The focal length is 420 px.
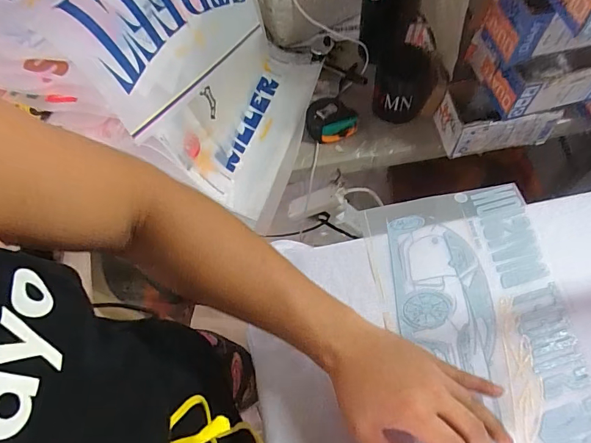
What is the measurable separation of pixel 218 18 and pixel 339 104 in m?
0.240

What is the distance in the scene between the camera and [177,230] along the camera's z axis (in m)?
0.331

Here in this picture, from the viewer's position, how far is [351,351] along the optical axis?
1.132ft

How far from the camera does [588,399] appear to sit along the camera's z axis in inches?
14.72

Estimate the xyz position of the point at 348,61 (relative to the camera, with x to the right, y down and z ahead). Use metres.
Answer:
(0.099, -0.296, 0.765)

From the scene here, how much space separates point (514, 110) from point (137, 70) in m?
0.487

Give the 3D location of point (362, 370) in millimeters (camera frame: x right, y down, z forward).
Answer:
(55, 121, 337)

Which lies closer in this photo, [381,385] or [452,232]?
[381,385]

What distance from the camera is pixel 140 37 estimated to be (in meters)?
0.463

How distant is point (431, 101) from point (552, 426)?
18.80 inches

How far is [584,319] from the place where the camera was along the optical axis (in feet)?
1.324

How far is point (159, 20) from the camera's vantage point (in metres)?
0.487

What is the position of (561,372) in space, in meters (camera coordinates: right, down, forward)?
(0.253, 0.144, 0.386)

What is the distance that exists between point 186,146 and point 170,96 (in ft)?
0.296

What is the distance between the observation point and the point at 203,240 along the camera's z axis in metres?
0.338

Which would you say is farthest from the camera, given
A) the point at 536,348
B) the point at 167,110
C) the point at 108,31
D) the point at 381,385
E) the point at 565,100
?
the point at 565,100

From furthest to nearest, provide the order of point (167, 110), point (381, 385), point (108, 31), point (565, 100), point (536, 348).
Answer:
point (565, 100) → point (167, 110) → point (108, 31) → point (536, 348) → point (381, 385)

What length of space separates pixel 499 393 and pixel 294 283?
208 mm

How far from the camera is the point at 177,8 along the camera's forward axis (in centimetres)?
51.1

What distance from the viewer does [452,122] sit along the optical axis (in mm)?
643

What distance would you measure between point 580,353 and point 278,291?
300 millimetres

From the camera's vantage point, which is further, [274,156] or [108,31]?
[274,156]

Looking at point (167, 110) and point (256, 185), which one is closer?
point (167, 110)
